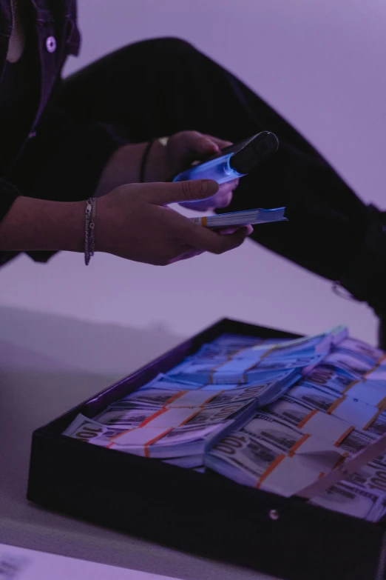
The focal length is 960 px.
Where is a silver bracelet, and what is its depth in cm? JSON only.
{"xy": [89, 230], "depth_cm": 91.2}
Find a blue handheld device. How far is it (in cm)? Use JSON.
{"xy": [234, 160], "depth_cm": 89.0}
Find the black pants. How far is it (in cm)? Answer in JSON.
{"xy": [234, 116], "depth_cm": 119.0}
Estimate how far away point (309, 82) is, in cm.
163.5
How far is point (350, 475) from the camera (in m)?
0.810
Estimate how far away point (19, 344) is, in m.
1.295
